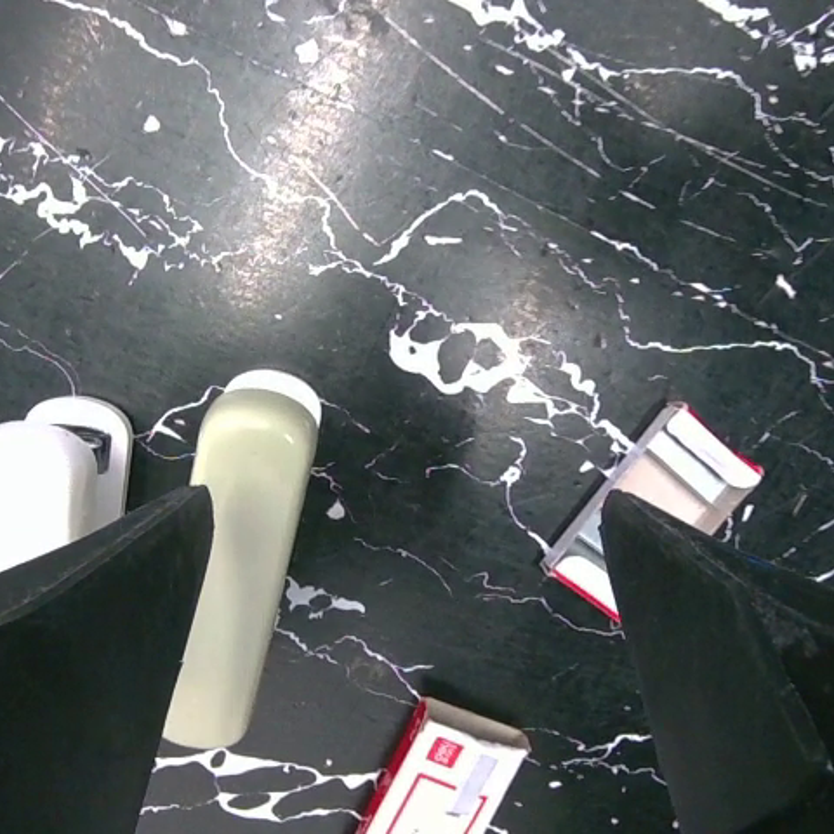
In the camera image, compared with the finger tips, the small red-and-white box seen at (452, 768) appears lower.
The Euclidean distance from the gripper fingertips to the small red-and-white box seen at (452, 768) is 127 mm.
